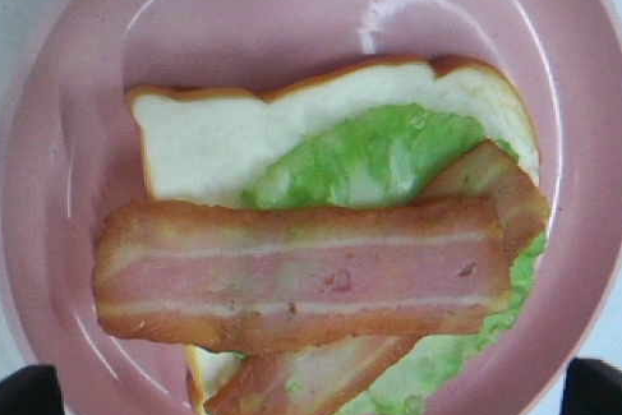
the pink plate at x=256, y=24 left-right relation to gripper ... Left.
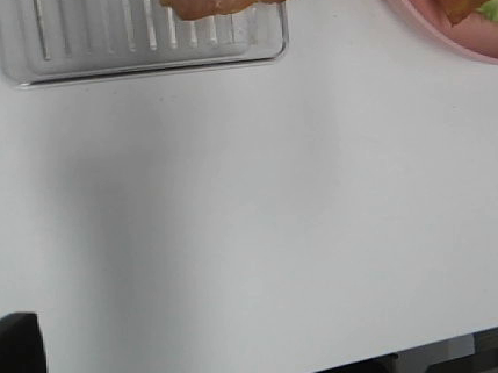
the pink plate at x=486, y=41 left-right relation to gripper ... Right.
